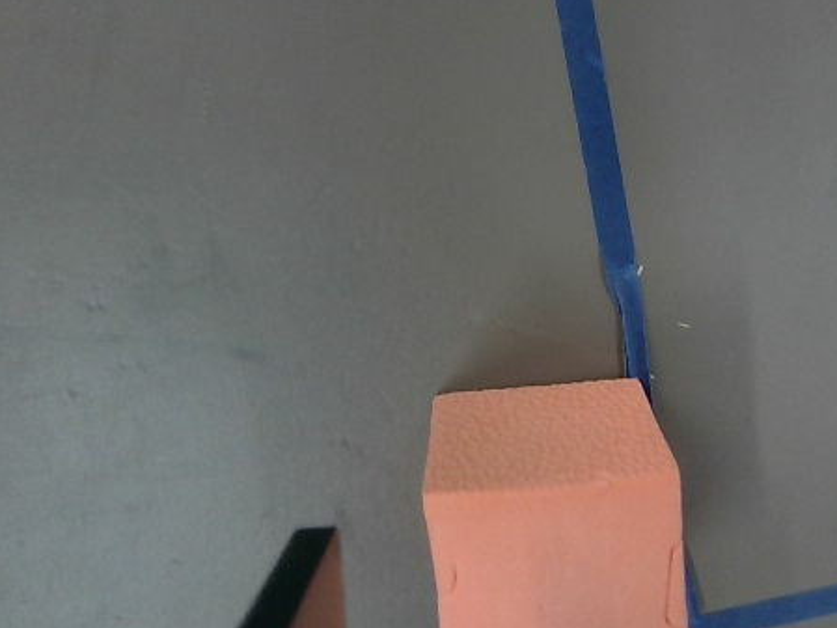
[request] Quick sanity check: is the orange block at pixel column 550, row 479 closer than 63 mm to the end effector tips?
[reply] yes
